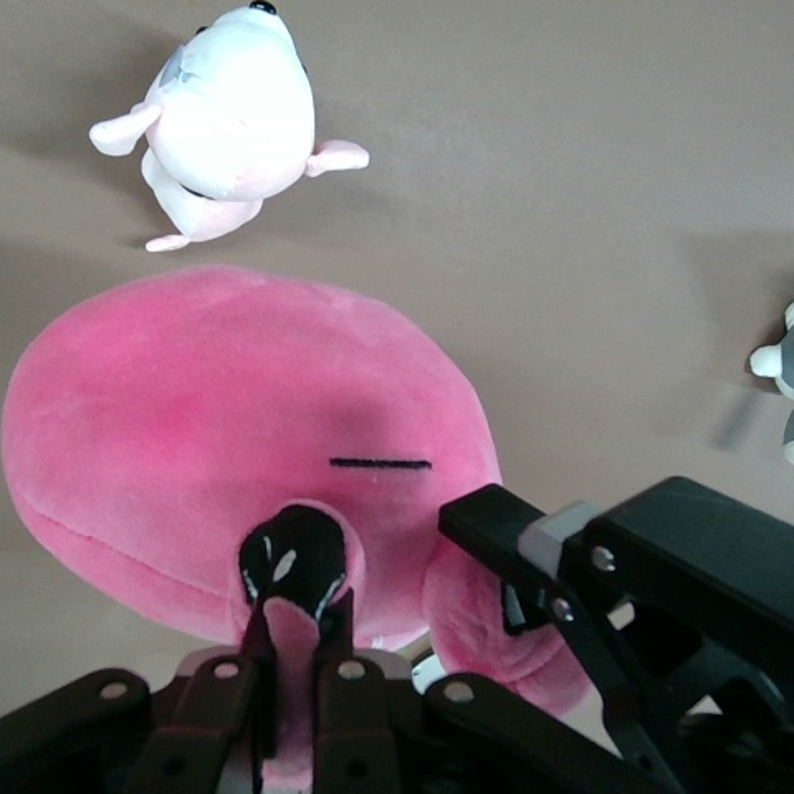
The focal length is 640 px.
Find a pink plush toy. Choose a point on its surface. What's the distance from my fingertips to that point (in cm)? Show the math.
Where the fingertips would meet: at (304, 646), depth ≈ 16.4 cm
Pink plush toy: at (230, 437), depth ≈ 19.3 cm
Forward = object depth − fingertip depth = 19.3 − 16.4 = 2.9 cm
Right of the fingertips ≈ -2.4 cm
Down from the fingertips ≈ -5.2 cm
Straight-line distance = √(forward² + right² + down²) = √(2.9² + (-2.4)² + (-5.2)²) = 6.4 cm
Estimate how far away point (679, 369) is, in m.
0.776
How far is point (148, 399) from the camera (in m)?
0.195
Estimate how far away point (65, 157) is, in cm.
48.4
